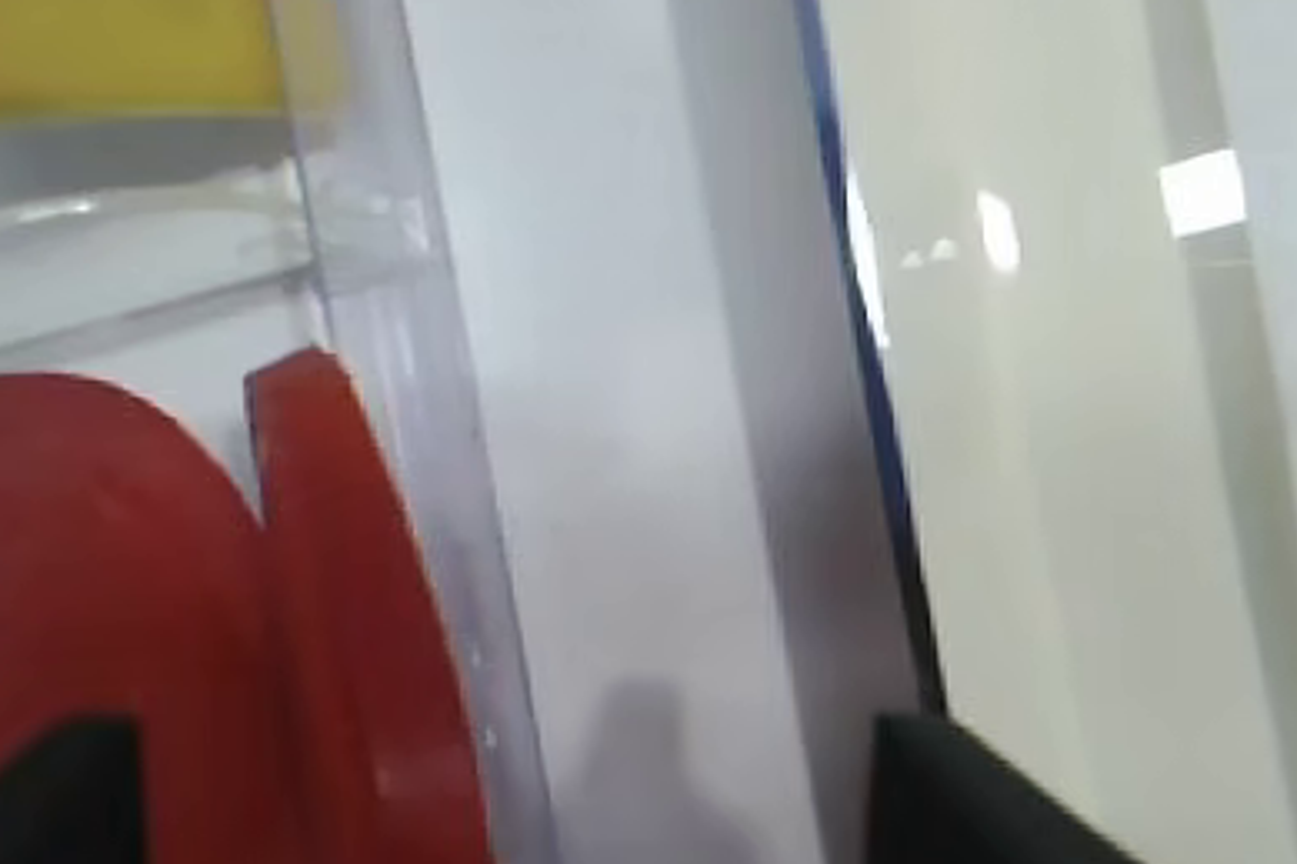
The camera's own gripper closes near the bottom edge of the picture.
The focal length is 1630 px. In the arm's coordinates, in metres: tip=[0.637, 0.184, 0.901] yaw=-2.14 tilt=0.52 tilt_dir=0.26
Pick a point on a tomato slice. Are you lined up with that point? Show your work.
Tomato slice: at (381, 715)
Going straight down, the gripper lands at: (753, 674)
Offset right in the picture ≈ -0.011 m
Offset up in the picture ≈ 0.008 m (as if seen from straight overhead; perspective puts the point's pixel below the landing spot)
Picture right, in the arm's axes = (cos(yaw), sin(yaw)) = (cos(-2.14), sin(-2.14)) = (-0.539, -0.842)
Picture up, in the arm's axes = (-sin(yaw), cos(yaw)) = (0.842, -0.539)
Move = offset right * picture right + offset up * picture up = -0.011 * (-0.539, -0.842) + 0.008 * (0.842, -0.539) = (0.013, 0.005) m
Goal = tip + move = (0.637, 0.184) + (0.013, 0.005) = (0.650, 0.189) m
Distance to move = sqrt(0.013^2 + 0.005^2) = 0.014 m
Lined up (within 0.02 m)? 0.014 < 0.02, so yes
